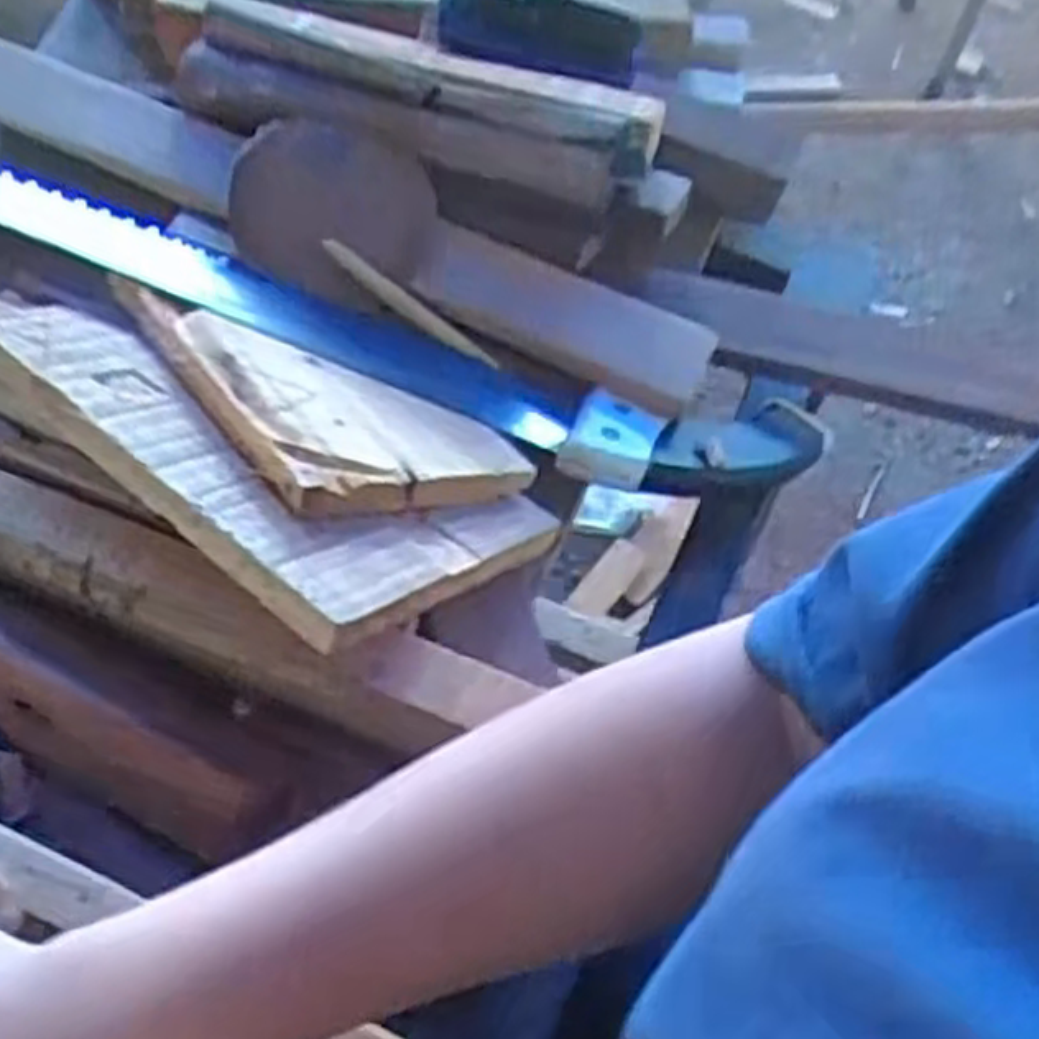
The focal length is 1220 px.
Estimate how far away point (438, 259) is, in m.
0.584
